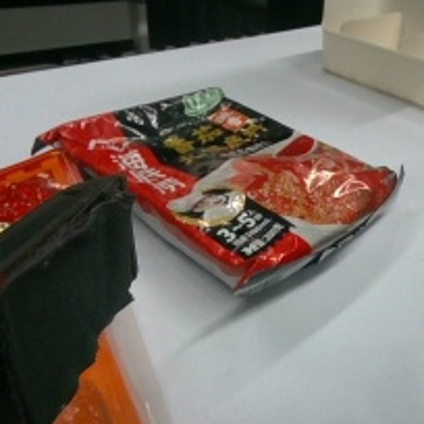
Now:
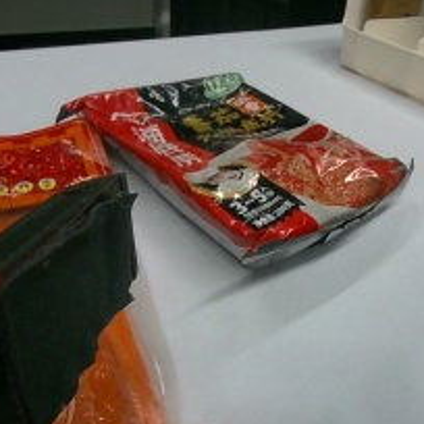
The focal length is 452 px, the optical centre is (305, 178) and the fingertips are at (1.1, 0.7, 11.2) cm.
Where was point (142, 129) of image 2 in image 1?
[121, 156]
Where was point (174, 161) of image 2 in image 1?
[156, 189]
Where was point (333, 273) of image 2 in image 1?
[330, 293]
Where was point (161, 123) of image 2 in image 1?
[141, 147]
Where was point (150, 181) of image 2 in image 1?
[133, 211]
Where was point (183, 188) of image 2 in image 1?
[168, 217]
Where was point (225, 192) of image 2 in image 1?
[211, 219]
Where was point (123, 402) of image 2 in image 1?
out of view
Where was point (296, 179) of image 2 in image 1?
[284, 199]
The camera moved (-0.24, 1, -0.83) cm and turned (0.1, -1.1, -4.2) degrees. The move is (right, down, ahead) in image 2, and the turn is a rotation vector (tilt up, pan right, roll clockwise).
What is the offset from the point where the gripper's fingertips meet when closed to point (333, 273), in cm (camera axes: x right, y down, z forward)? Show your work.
Same point in image 1: (330, 293)
Lens distortion: small
Without the rotation = (330, 293) rotated by (-0.1, 1.1, 4.2) degrees = (330, 296)
Disparity in y = 296 - 273 = 23 px
Pixels from centre = 296 - 178 = 118 px
Depth = (focal length × move down - pixels from centre × move ahead) / disparity = (452 × 1 - 118 × (-0.83)) / 23 = (452 - (-97.94)) / 23 = 549.94 / 23 = 23.9 cm
Right of the camera = (x - centre x) × depth / focal length = (333 - 305) × 23.9 / 452 = 1.5 cm
Down from the camera = (y - centre y) × depth / focal length = (273 - 178) × 23.9 / 452 = 5.0 cm
Offset = (right, down, depth) - fingertips = (1.5, 5.0, 23.9) - (1.1, 0.7, 11.2) = (0.4, 4.3, 12.7) cm
Would closing now pinch that exact spot? no
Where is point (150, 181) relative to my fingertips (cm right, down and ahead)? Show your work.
Same point in image 1: (133, 211)
Lens distortion: small
Without the rotation = (133, 211) rotated by (-0.1, 1.1, 4.2) degrees = (141, 199)
Disparity in y = 199 - 181 = 18 px
Pixels from centre = 199 - 178 = 21 px
Depth = (focal length × move down - pixels from centre × move ahead) / disparity = (452 × 1 - 21 × (-0.83)) / 18 = (452 - (-17.43)) / 18 = 469.43 / 18 = 26.1 cm
Right of the camera = (x - centre x) × depth / focal length = (150 - 305) × 26.1 / 452 = -9.0 cm
Down from the camera = (y - centre y) × depth / focal length = (181 - 178) × 26.1 / 452 = 0.2 cm
Offset = (right, down, depth) - fingertips = (-9.0, 0.2, 26.1) - (1.1, 0.7, 11.2) = (-10.1, -0.5, 14.9) cm
Would closing now pinch that exact spot? no
